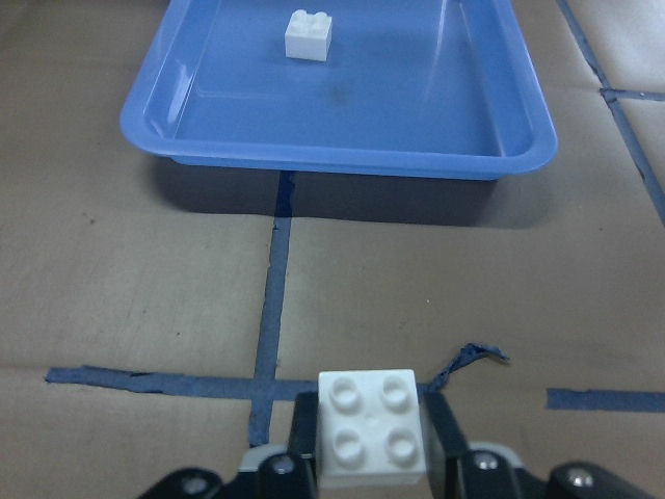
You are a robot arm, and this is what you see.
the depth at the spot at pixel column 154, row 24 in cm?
40.7 cm
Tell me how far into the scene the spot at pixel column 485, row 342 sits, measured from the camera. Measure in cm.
24.8 cm
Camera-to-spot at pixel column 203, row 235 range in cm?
28.0 cm
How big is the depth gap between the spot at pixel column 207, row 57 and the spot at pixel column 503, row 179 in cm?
6.3 cm
